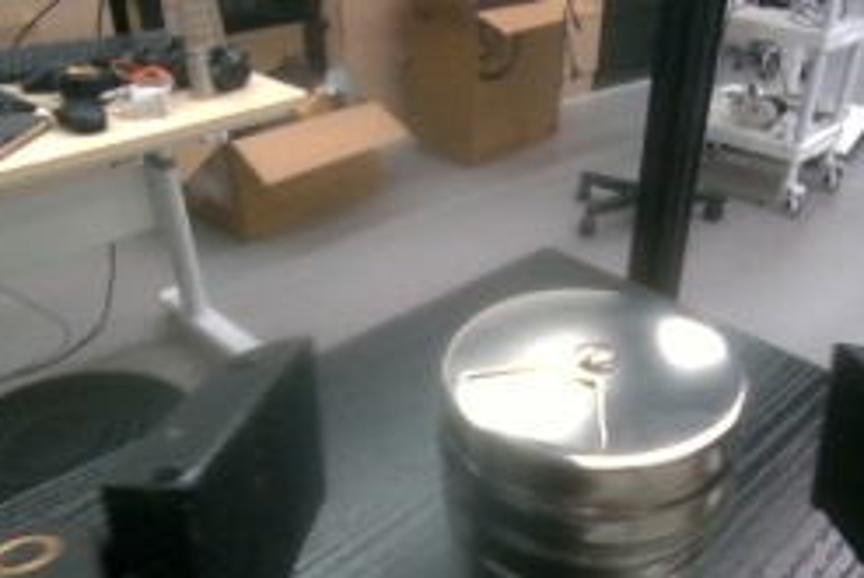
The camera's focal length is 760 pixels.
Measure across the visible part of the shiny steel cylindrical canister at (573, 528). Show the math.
Physical span ≈ 3.3 cm
Endpoints: (451, 523), (703, 535)
Apparent span = √((703 − 451)² + (535 − 523)²) = 252 px
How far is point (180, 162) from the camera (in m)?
1.953
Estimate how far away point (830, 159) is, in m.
2.551
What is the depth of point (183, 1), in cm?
124.4
